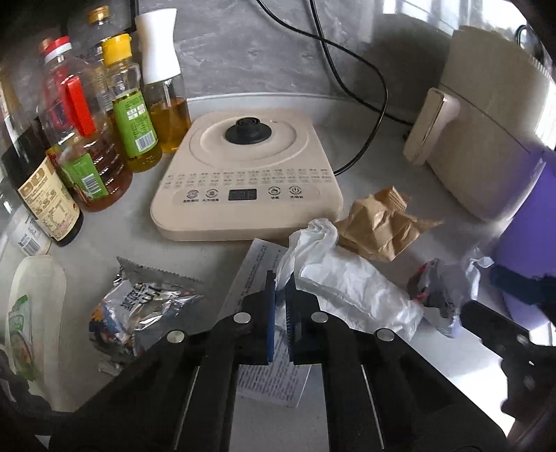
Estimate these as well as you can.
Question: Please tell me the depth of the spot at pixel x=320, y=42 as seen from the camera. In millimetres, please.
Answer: 222 millimetres

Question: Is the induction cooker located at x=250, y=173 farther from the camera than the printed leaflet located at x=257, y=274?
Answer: yes

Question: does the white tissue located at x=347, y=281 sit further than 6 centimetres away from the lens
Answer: yes

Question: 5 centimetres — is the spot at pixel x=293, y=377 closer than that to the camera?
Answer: no

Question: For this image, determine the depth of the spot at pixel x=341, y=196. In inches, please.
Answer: 7.1 inches

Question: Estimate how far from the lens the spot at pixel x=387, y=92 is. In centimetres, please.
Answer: 21.5 centimetres

